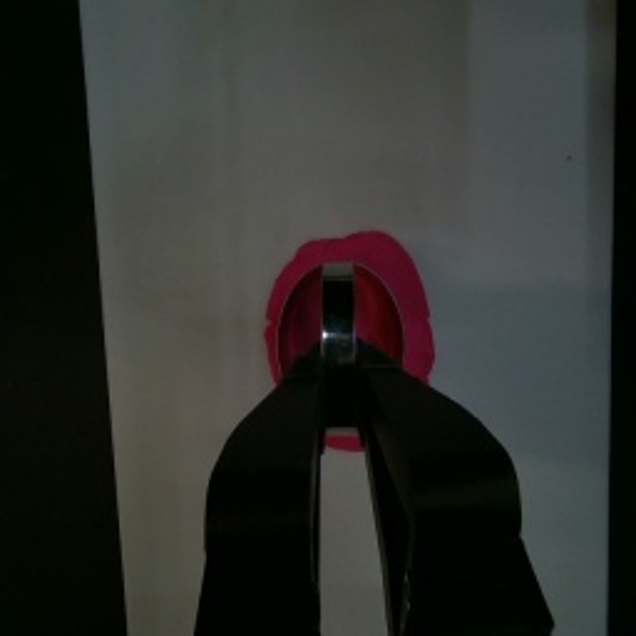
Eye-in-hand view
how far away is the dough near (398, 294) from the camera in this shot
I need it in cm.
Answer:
20.1
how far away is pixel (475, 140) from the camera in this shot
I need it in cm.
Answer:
19.5
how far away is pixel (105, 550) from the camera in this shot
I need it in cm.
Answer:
21.9
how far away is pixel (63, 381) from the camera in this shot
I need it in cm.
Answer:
21.0
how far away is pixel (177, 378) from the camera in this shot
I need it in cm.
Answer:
20.8
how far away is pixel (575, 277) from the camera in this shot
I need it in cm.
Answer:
20.0
